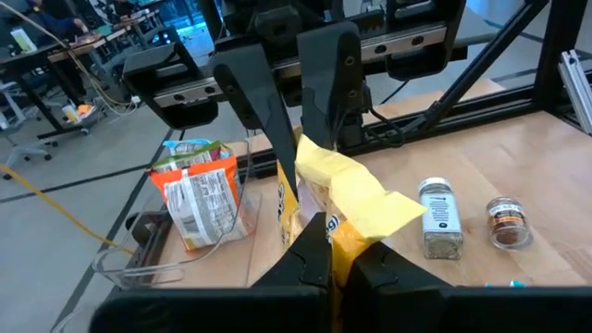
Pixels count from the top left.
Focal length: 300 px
1. Grasp planning: width of the snack bag at pixel (198, 189) (centimetres)? Just the number.
9.9
2. What's the depth of the snack bag at pixel (198, 189) in this frame (centimetres)? Just the number.
42.1
